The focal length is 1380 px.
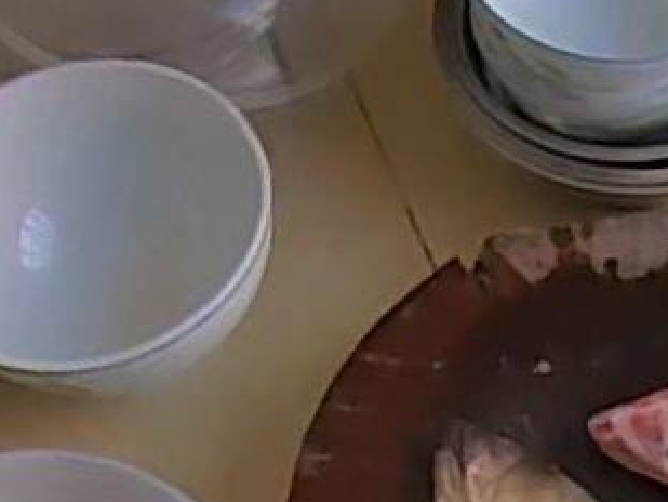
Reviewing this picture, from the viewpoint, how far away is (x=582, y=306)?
512 millimetres

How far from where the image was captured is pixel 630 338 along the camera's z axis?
0.501 meters

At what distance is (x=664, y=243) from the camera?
0.521 meters

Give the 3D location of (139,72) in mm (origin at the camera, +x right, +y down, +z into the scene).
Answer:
(-74, -69, 567)

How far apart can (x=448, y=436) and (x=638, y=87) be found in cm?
16.1

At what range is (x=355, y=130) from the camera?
62.9cm

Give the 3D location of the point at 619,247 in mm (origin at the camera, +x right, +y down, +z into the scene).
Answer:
(109, -2, 523)

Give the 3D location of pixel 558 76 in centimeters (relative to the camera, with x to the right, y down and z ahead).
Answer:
(8.7, -6.8, 53.3)

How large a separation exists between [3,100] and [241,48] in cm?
11.1

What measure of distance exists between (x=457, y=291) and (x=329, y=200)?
4.01 inches

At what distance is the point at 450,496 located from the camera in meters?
0.473

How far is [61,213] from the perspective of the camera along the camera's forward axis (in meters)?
0.561

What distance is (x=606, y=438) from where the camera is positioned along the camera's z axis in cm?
46.5

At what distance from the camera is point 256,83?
2.058ft

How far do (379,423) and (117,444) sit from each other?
0.415ft

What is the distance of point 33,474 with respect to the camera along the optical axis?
0.482 m
